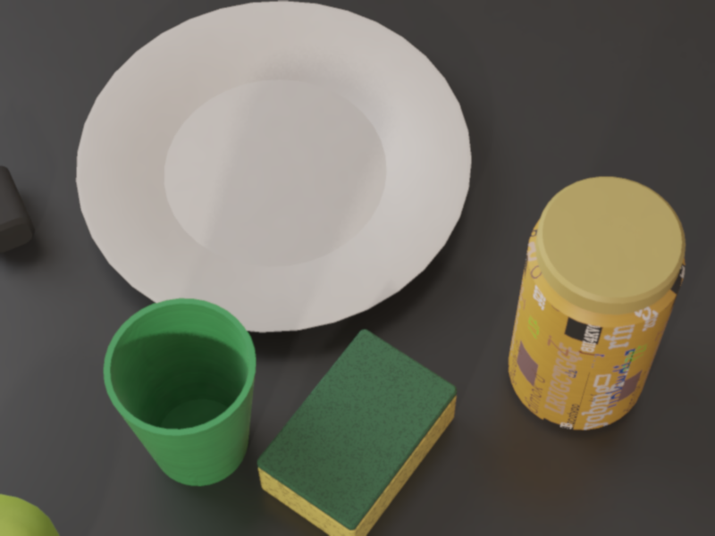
- Which one is closer up, the cup at column 185, row 387 or the jar at column 594, row 301? Answer in a sentence.
- The jar is nearer.
- distance from camera to the spot at pixel column 201, row 258? Tell me briefly.
- 84.3 centimetres from the camera.
- In terms of distance from the camera, does the sponge at column 357, row 437 exceed the plate at column 274, row 164? (Y/N)
- N.
